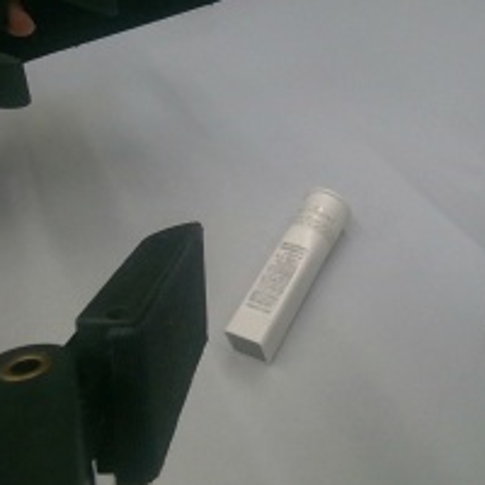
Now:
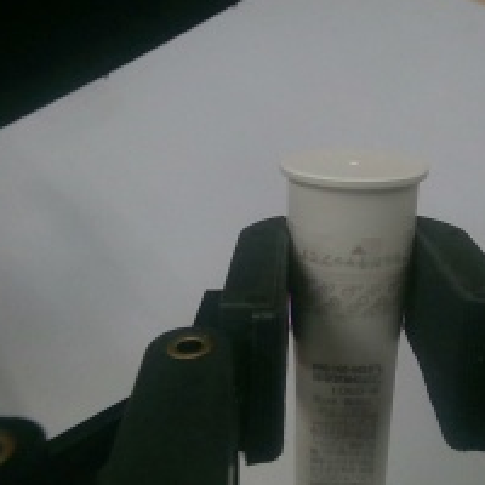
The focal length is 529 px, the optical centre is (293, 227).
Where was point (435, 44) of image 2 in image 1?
out of view
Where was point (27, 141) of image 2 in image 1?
[144, 43]
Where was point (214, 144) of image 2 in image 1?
[292, 58]
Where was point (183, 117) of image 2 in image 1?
[269, 38]
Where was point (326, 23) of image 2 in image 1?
out of view
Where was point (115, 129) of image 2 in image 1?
[214, 42]
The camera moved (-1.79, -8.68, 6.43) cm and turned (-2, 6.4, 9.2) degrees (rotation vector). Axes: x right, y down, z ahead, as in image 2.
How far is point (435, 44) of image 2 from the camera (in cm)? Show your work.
Match in image 1: out of view, so can't triangulate
Estimated depth ≈ 37.6 cm
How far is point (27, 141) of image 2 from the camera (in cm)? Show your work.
Match in image 1: (144, 43)
Lens distortion: small
With the camera's turn undone = (144, 43) rotated by (2, -6.4, -9.2) degrees = (45, 46)
Disparity in y = 46 - 141 = -95 px
Pixels from centre = 46 - 227 = -181 px
Depth = (focal length * move down - pixels from centre * move ahead) / disparity = (529 * (-8.68) - (-181) * 6.43) / (-95) = (-4591.72 - (-1163.83)) / (-95) = -3427.89 / (-95) = 36.1 cm
